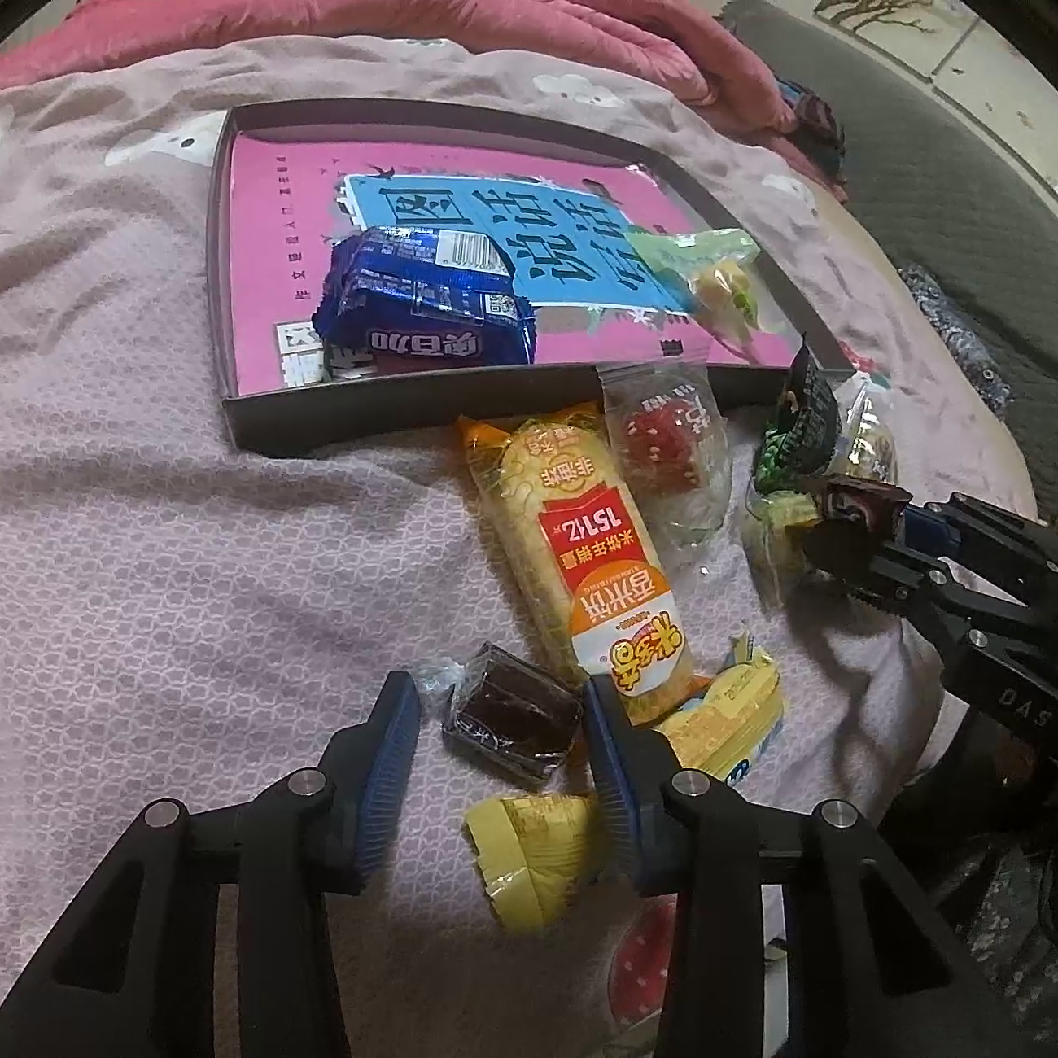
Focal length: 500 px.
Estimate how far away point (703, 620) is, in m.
0.153
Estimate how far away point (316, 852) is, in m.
0.062
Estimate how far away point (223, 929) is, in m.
0.074
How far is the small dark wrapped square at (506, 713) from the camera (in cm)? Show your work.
Actual size ≈ 3.0 cm
Edge pixels: (452, 687), (572, 746)
Size in the image = √((572 − 452)² + (746 − 687)²) = 134 px
Depth = focal length × actual size / size in the image = 500 × 3.0 / 134 = 11.2 cm
